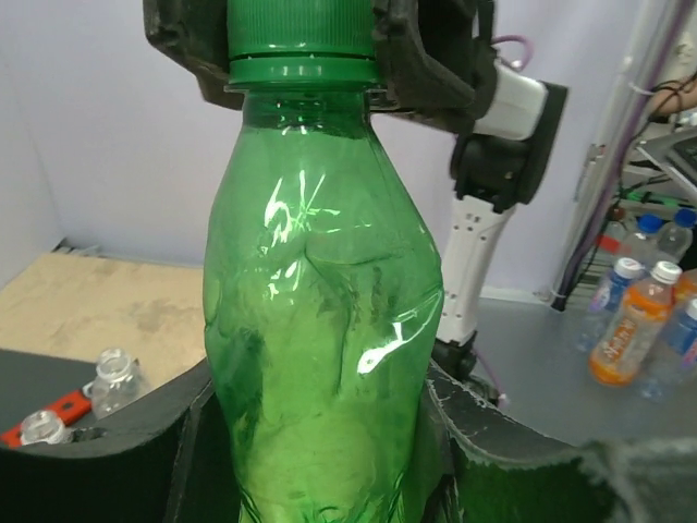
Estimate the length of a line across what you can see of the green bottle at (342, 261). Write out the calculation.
Physical span ~ 5.0 cm
Opposite edges: (206, 261), (439, 261)
Span in pixels = 439 - 206 = 233 px
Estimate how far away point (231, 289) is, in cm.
9.1
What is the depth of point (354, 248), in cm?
9.3
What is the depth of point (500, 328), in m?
0.859
